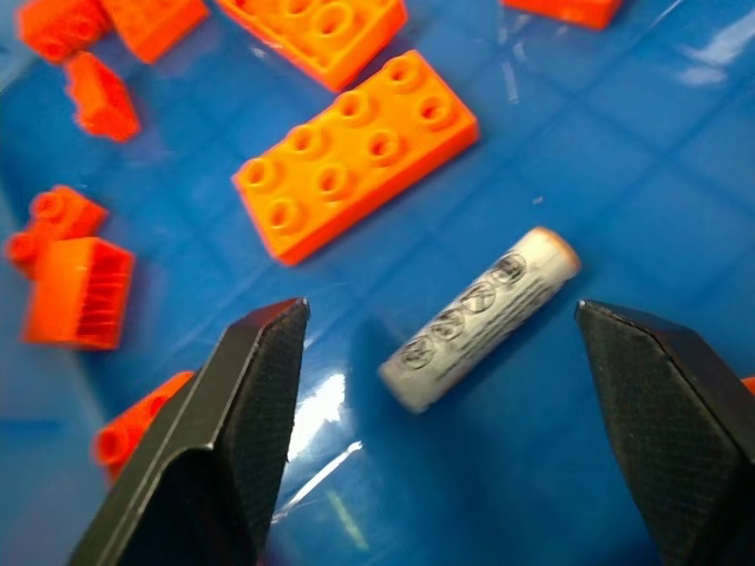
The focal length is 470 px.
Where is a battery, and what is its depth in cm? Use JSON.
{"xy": [480, 316], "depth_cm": 10.4}
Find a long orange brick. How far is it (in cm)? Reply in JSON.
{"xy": [355, 152], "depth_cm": 12.8}
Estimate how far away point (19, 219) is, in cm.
17.9
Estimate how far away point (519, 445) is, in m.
0.102
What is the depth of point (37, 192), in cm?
18.2
